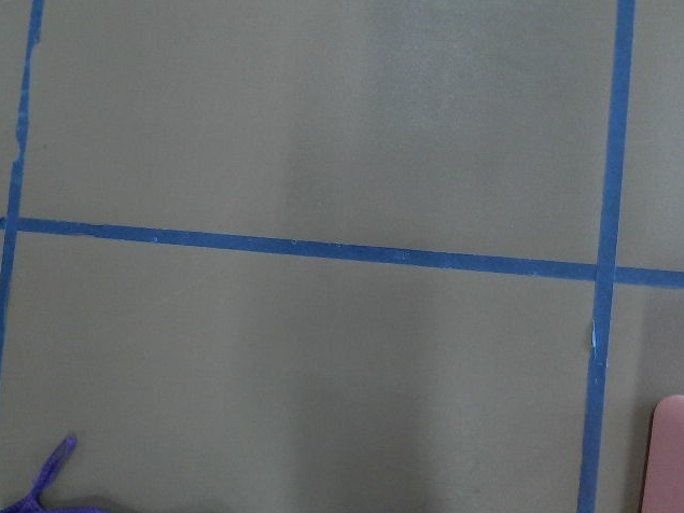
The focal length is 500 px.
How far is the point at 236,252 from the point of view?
0.334 metres

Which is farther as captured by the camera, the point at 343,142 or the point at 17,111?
the point at 17,111

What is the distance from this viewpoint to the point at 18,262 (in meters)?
0.359

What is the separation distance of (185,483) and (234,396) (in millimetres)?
68

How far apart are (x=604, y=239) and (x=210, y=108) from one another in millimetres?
267

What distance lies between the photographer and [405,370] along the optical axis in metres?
0.315

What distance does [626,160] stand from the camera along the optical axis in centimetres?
29.8

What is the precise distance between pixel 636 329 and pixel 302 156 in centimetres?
23.1

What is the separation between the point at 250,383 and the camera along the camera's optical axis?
330mm

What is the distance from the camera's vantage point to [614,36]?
301 millimetres

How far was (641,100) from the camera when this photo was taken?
11.72 inches

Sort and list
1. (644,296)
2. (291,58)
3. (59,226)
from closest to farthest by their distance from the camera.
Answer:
1. (644,296)
2. (291,58)
3. (59,226)

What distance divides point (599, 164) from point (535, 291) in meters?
0.086

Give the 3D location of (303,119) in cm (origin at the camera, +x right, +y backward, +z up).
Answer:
(-2.6, -33.0, 9.1)

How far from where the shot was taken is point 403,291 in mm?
316

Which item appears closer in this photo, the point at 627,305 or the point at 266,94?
the point at 627,305

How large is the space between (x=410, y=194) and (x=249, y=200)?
10.7 cm

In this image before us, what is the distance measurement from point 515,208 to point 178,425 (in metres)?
0.262

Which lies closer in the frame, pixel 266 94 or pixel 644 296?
pixel 644 296

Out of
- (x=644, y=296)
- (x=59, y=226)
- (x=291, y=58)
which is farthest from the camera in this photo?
(x=59, y=226)

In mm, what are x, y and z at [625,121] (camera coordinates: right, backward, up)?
(171, -299, 82)

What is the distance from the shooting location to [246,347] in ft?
1.087

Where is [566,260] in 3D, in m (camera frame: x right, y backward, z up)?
(0.136, -0.302, -0.002)
